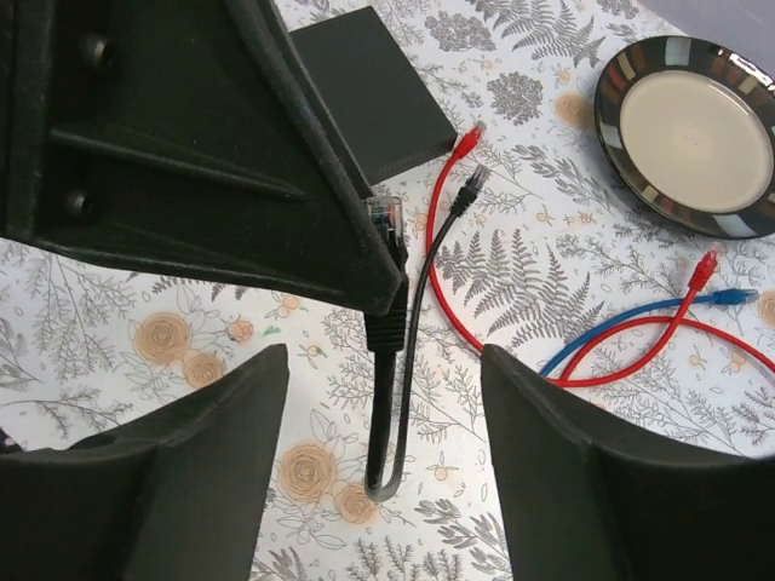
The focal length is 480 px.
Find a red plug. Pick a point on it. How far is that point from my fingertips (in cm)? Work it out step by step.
Where the fingertips would meet: at (383, 357), depth ≈ 14.9 cm
Red plug: at (706, 266), depth ≈ 38.9 cm
Forward = object depth - fingertip depth = 38.9 - 14.9 = 24.0 cm
Right of the fingertips ≈ 26.4 cm
Down from the fingertips ≈ -4.3 cm
Distance = √(forward² + right² + down²) = √(24.0² + 26.4² + (-4.3)²) = 35.9 cm
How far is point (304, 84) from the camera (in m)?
0.11
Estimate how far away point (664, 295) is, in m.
0.41
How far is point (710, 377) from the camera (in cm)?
39.7
